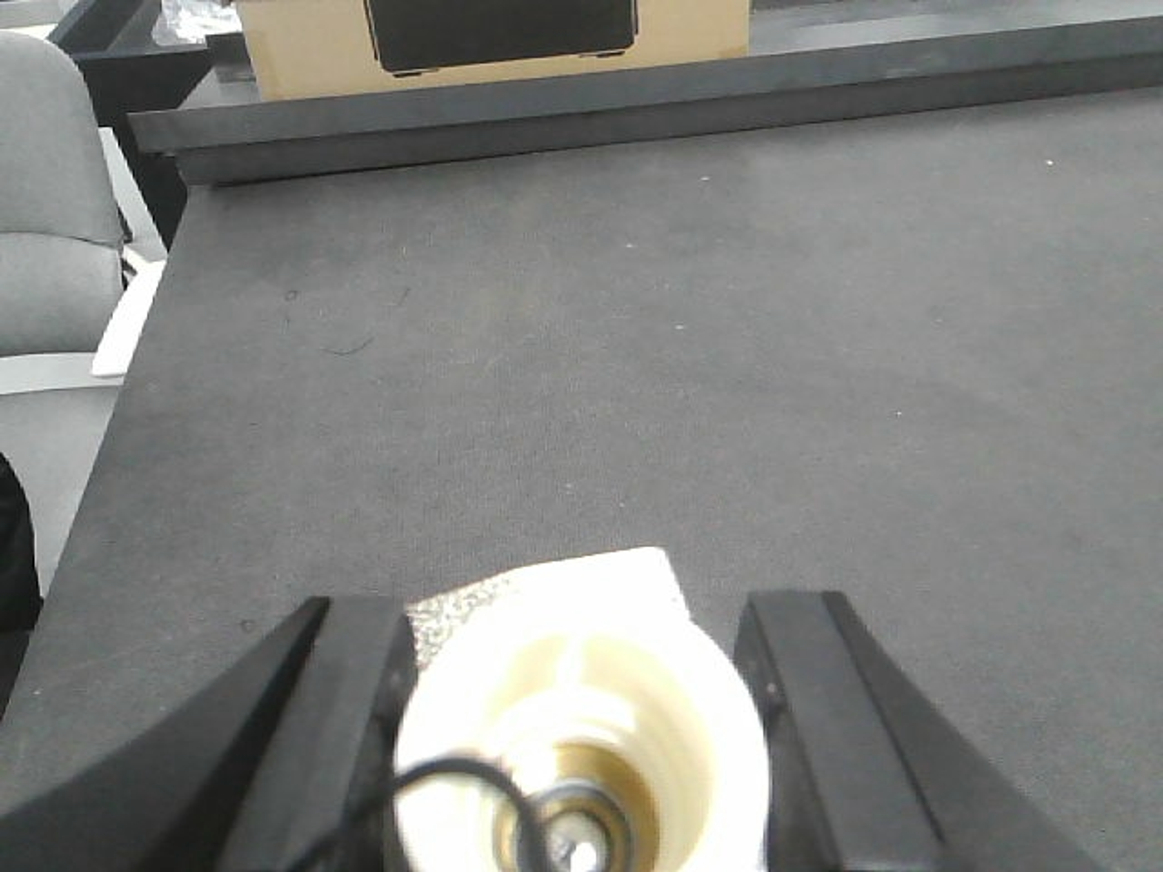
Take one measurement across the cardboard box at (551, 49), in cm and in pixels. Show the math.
Real size ~ 46.5 cm
Opposite edges: (249, 49), (745, 49)
Size in the image = 745 - 249 = 496 px
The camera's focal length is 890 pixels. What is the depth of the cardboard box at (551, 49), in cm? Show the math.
Depth = focal length * real size / size in the image = 890 * 46.5 / 496 = 83.4 cm
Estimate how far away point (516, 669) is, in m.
0.109
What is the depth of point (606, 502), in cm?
56.9
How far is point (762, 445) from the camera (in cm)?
60.0
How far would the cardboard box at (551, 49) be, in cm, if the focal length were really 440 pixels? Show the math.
Depth = focal length * real size / size in the image = 440 * 46.5 / 496 = 41.2 cm
